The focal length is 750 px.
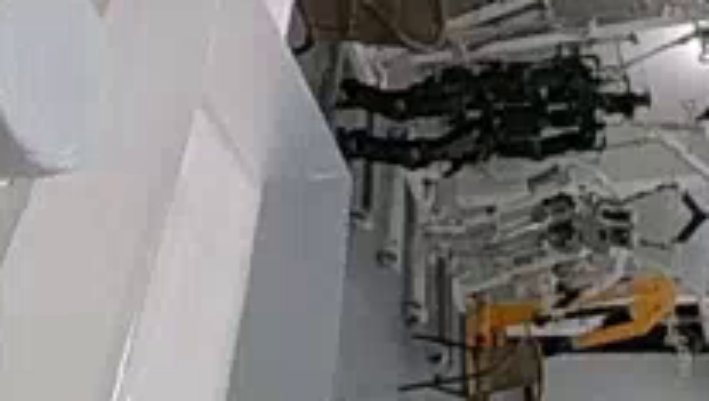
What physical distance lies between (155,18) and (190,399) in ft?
0.870

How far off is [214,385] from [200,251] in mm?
98

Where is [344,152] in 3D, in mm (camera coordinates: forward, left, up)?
(3550, 60, 232)

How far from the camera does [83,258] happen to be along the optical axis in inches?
13.28

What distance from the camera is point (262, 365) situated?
573 millimetres

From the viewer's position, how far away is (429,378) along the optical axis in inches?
190.15

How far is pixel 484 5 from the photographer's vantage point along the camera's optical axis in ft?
12.333

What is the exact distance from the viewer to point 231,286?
1.957ft

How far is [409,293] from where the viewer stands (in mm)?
4564

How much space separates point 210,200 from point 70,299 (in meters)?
0.256

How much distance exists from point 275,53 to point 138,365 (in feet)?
0.762

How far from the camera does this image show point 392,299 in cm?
426.2

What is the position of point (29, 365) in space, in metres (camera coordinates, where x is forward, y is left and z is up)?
(0.314, 0.141, -0.072)

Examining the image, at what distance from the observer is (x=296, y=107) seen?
579mm

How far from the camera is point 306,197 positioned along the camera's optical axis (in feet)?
2.124

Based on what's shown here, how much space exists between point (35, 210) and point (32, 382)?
94 millimetres

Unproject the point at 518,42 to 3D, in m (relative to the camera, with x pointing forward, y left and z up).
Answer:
(4.455, -0.949, 0.934)
